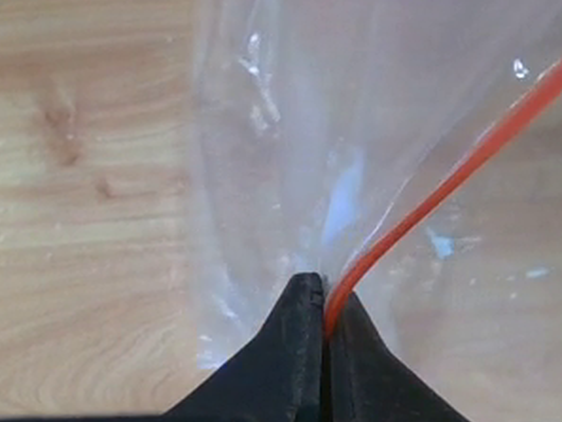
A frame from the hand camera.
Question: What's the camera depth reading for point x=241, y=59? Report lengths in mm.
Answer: 304 millimeters

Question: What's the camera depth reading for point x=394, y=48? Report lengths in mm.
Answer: 293 millimeters

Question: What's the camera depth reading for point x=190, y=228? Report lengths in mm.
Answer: 317 millimeters

